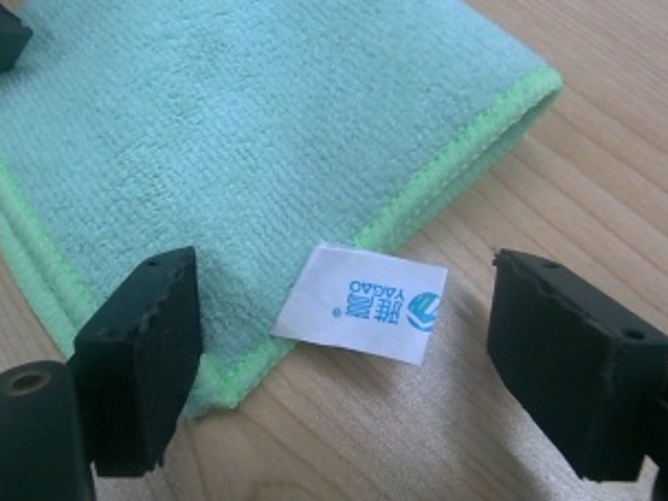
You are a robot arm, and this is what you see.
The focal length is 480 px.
Looking at this photo, what's the depth of the spot at x=642, y=396? -> 0.065 m
What is the distance between the camera and the spot at x=609, y=196? -> 0.127 m
Need the farther of the spot at x=88, y=306 and the spot at x=416, y=249 from the camera. -> the spot at x=416, y=249
Tell me how far into the scene the spot at x=253, y=422 sits, measured from the camera. -> 0.102 m
What's the range from the camera to the spot at x=431, y=357? -> 0.109 m
